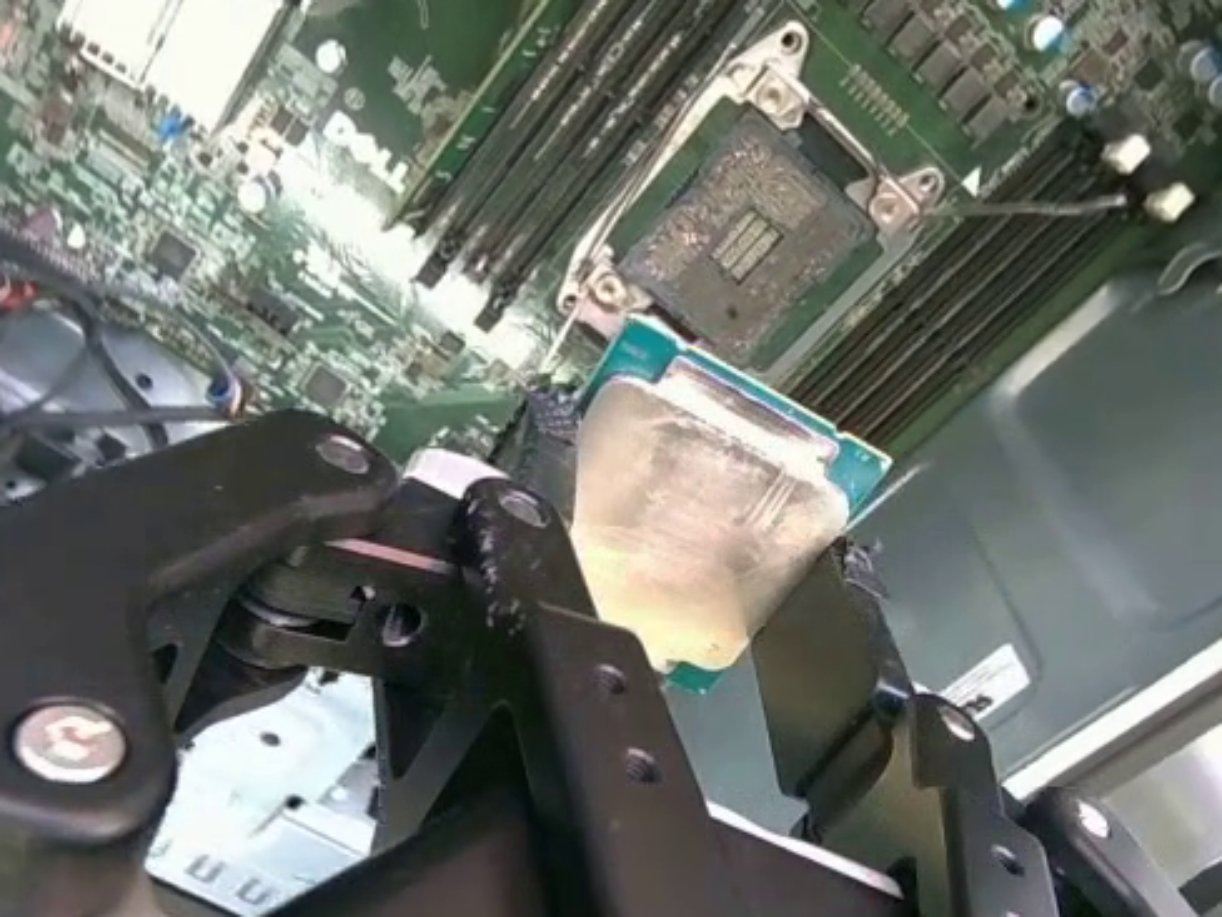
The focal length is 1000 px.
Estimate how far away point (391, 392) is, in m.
0.324
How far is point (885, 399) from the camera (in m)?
0.320
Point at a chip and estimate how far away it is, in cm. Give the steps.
Location: (762, 224)
Edges: (683, 188), (808, 297)
Span in the image = sqrt((808 - 683)^2 + (297 - 188)^2) = 166 px
Actual span ≈ 4.9 cm
Depth = focal length * actual span / span in the image = 1000 * 4.9 / 166 = 29.5 cm
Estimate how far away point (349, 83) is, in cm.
27.1
